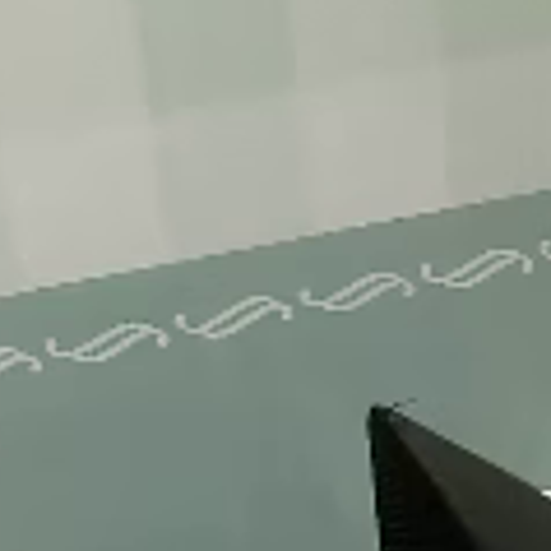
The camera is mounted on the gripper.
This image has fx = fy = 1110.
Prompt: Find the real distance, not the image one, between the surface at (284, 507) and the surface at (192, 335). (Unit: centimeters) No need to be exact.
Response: Approximately 6 centimeters

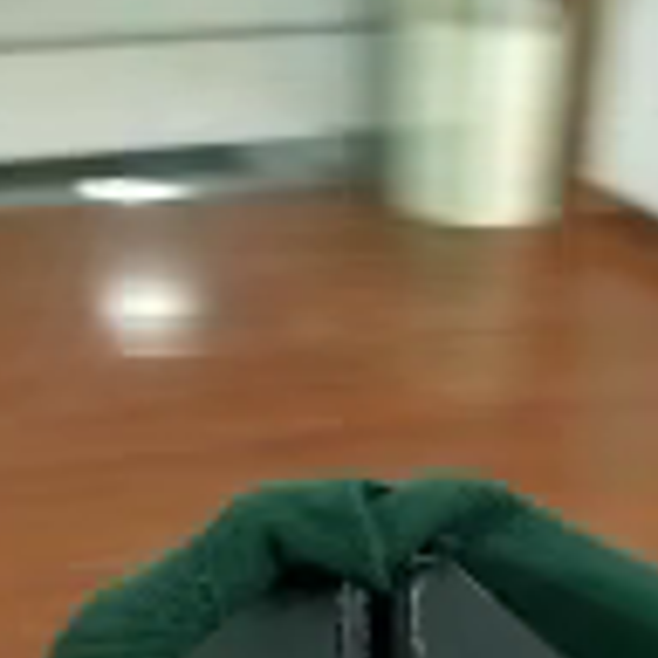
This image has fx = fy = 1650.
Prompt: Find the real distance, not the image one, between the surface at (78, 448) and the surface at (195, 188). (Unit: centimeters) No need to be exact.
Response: Approximately 44 centimeters

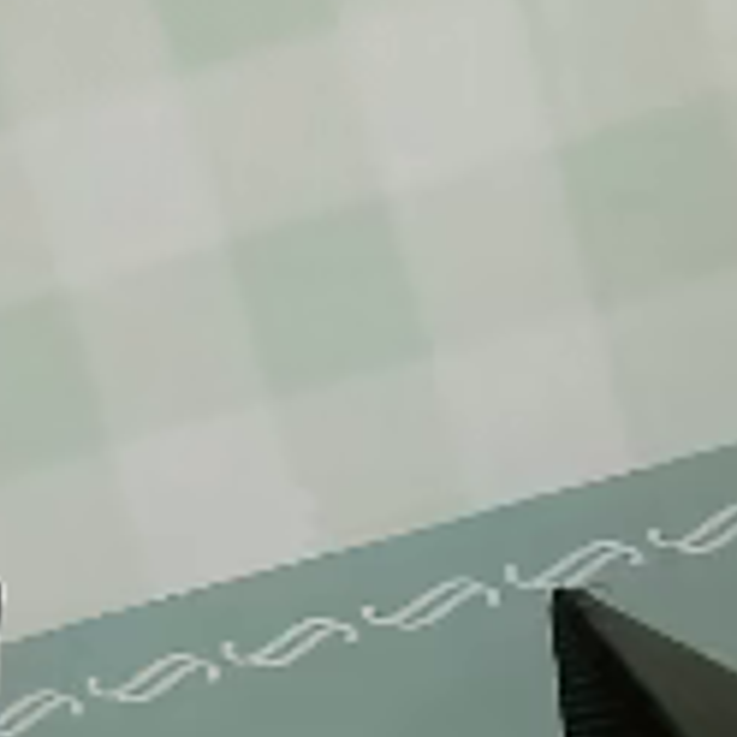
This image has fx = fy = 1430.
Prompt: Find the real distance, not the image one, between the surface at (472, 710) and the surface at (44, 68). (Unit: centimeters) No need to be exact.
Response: Approximately 18 centimeters

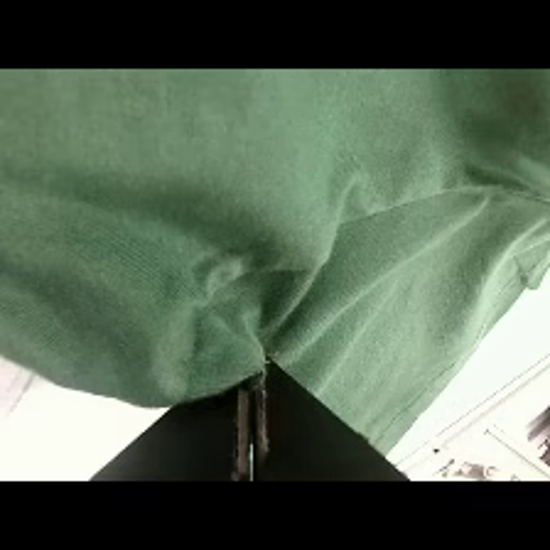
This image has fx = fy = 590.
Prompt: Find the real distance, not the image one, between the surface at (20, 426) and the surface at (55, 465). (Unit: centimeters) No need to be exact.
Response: Approximately 2 centimeters

